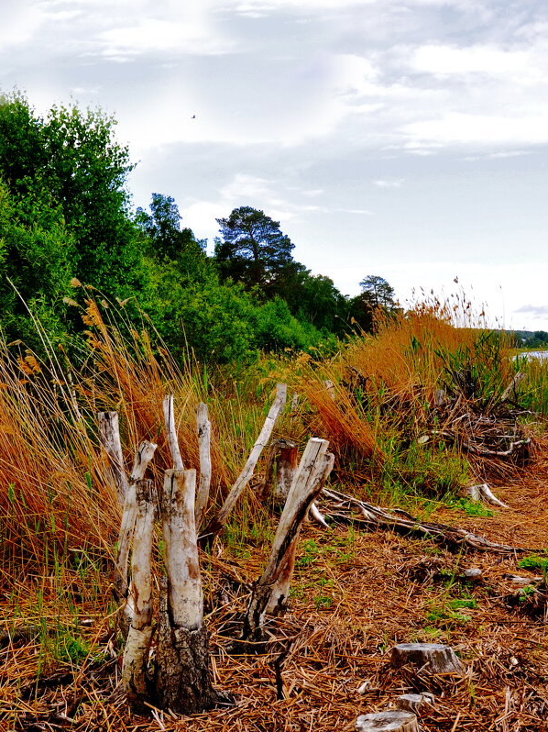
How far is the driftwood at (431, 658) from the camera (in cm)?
189.5
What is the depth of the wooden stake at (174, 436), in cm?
264.8
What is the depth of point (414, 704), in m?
1.72
